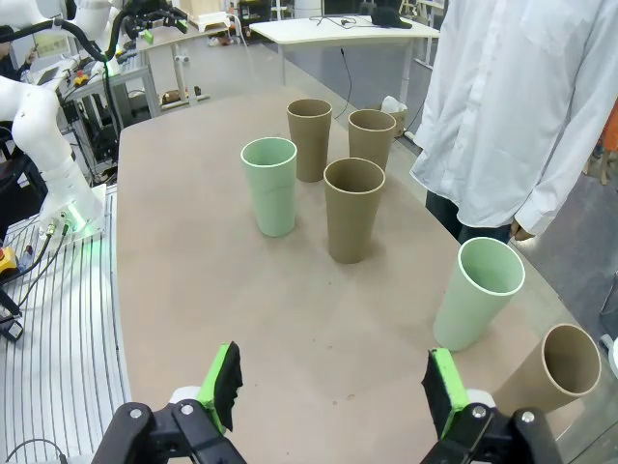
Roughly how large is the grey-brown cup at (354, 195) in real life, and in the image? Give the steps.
Actual size ≈ 16.8 cm
Edges: (354, 158), (354, 262)
Size in the image = 262 - 158 = 104 px
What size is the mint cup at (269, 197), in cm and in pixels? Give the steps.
Actual size ≈ 17.1 cm
Edges: (269, 137), (269, 235)
Size in the image = 235 - 137 = 98 px
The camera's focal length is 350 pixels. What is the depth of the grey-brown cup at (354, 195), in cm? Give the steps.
Distance from the camera = focal length * actual size / size in the image = 350 * 16.8 / 104 = 56.5 cm
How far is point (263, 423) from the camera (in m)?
0.397
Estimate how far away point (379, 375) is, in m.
0.439
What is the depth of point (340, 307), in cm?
51.7
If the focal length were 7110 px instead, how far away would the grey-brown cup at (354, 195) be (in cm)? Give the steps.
Distance from the camera = focal length * actual size / size in the image = 7110 * 16.8 / 104 = 1148.5 cm
